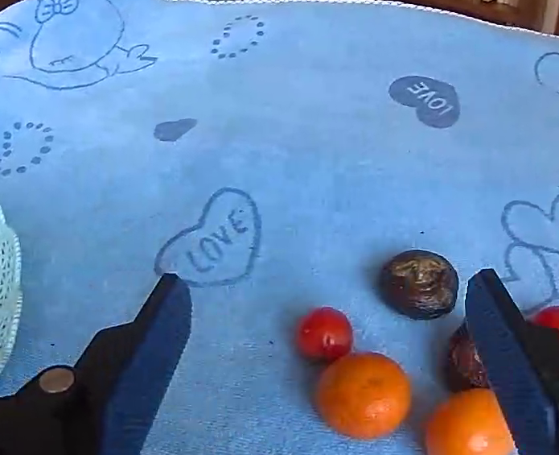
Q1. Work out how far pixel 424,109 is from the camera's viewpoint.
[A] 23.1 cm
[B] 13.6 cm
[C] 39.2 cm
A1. [C] 39.2 cm

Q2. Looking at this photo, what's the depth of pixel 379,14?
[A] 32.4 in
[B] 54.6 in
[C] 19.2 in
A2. [C] 19.2 in

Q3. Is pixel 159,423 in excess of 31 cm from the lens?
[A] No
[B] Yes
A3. [A] No

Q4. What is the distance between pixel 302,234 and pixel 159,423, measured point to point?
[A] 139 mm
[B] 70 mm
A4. [A] 139 mm

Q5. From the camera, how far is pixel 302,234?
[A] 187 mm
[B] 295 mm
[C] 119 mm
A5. [B] 295 mm

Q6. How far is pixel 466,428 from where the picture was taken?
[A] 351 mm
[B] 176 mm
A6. [B] 176 mm

